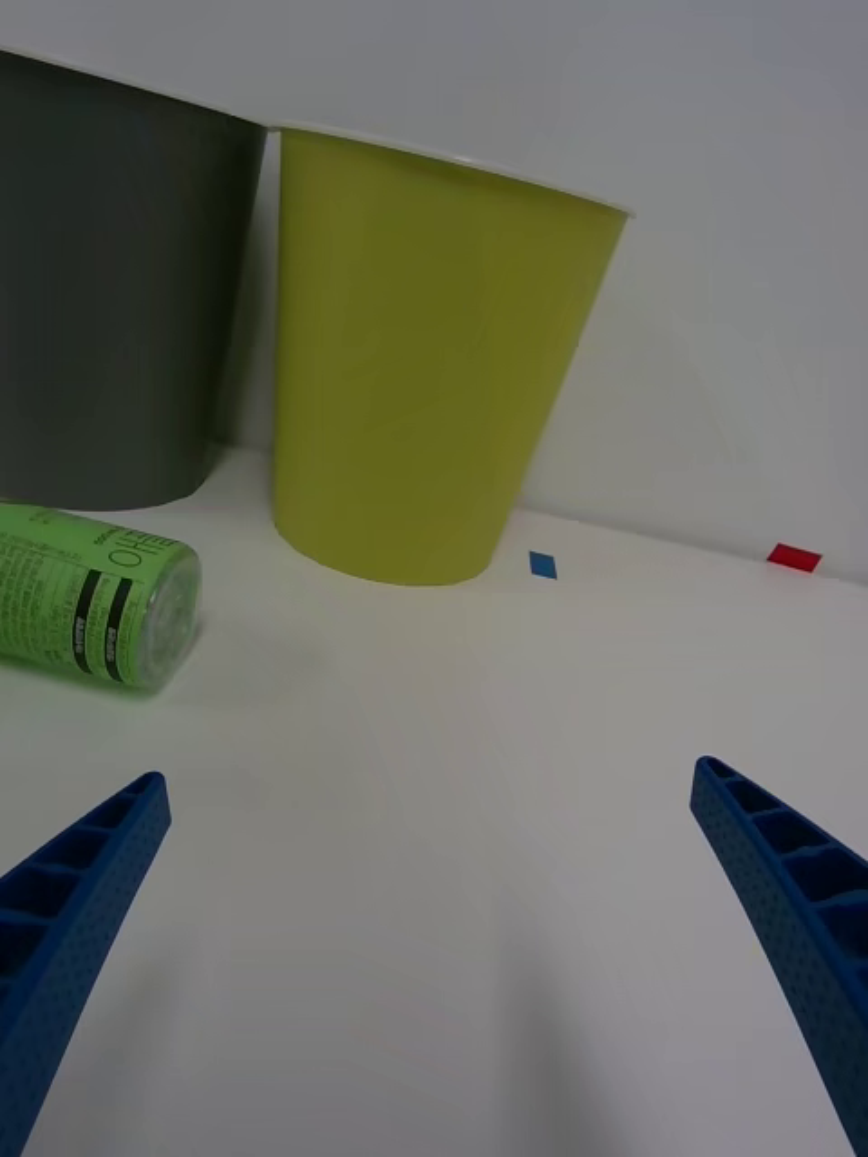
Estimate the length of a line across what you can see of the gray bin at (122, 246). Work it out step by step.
Actual span ~ 22.6 cm
Edge pixels: (132, 89), (132, 507)
Span in the image = 507 - 89 = 418 px
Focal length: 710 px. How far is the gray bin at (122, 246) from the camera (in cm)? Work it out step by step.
Distance = focal length * actual span / span in the image = 710 * 22.6 / 418 = 38.4 cm
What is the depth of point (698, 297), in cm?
51.4
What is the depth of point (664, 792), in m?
0.325
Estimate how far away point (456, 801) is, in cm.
29.1
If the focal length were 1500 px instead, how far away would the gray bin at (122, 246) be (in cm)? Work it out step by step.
Distance = focal length * actual span / span in the image = 1500 * 22.6 / 418 = 81.1 cm
